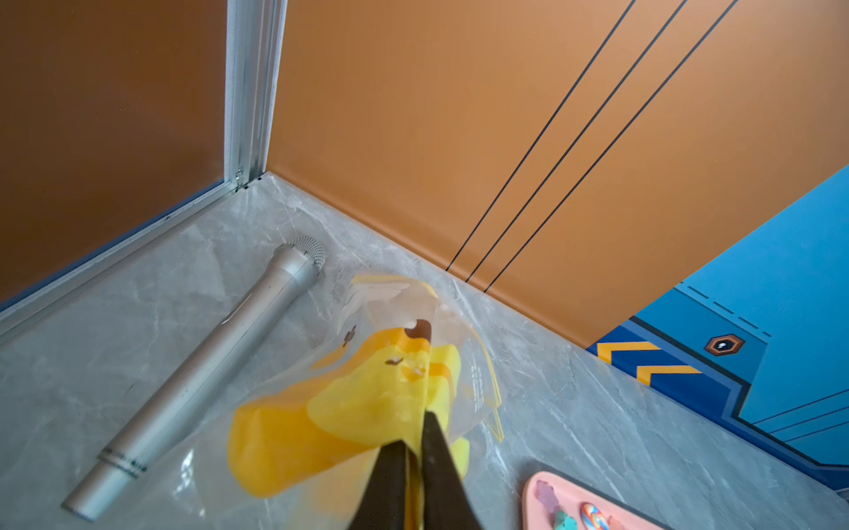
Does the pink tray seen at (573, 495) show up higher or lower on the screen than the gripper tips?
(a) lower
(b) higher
a
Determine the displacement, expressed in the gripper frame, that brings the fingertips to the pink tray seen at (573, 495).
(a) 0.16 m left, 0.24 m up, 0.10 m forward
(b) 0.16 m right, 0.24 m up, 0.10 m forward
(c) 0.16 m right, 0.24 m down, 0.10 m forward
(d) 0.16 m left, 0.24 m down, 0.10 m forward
c
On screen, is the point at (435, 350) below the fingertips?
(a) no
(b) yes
a
